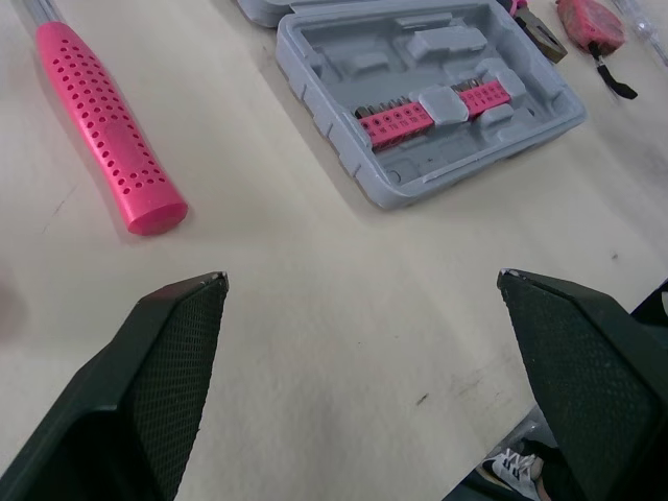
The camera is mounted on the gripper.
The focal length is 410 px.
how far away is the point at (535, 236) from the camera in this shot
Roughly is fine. 24 cm
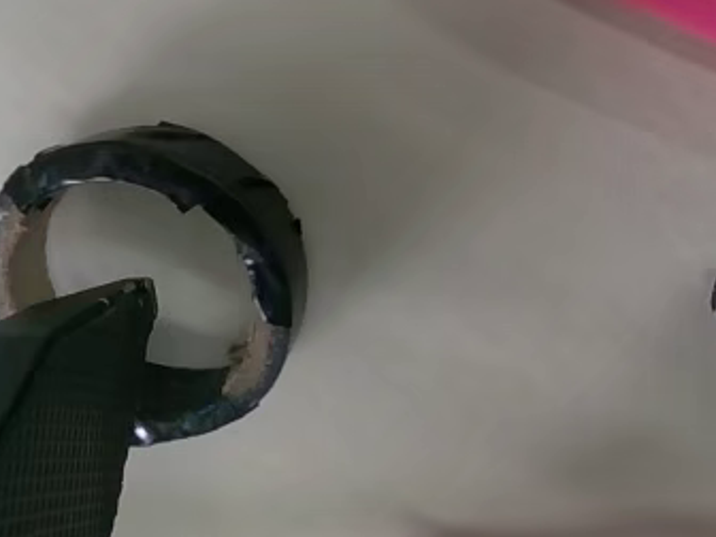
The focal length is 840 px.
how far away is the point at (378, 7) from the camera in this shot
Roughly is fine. 10 cm
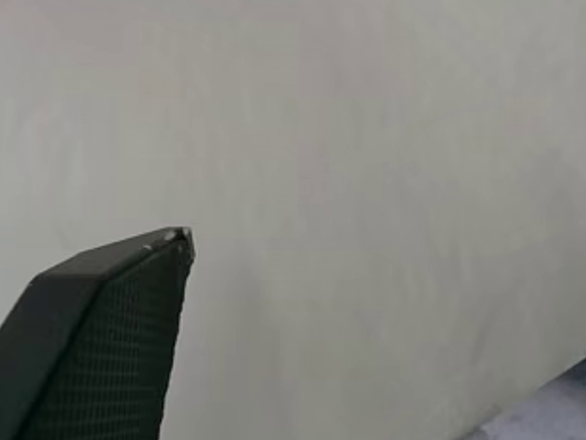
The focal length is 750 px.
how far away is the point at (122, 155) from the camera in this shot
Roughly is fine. 14 cm
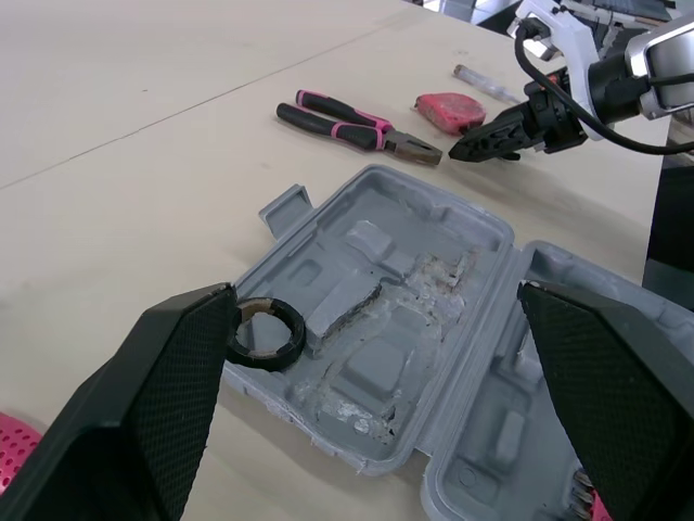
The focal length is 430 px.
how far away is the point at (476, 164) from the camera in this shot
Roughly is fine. 40 cm
